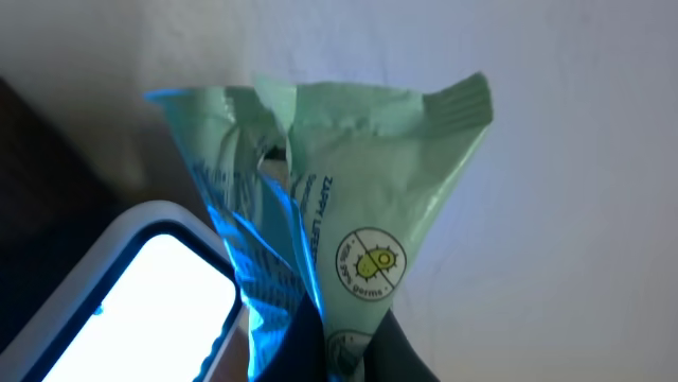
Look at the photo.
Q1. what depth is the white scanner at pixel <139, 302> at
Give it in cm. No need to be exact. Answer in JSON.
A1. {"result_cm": 13}

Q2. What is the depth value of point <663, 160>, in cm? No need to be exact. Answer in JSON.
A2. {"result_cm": 16}

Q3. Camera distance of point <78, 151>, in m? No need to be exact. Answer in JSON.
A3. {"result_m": 0.20}

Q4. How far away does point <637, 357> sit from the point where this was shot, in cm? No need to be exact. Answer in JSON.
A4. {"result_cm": 27}

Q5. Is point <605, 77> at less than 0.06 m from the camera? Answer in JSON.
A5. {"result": false}

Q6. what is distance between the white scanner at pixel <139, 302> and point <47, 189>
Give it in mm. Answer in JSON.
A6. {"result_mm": 107}

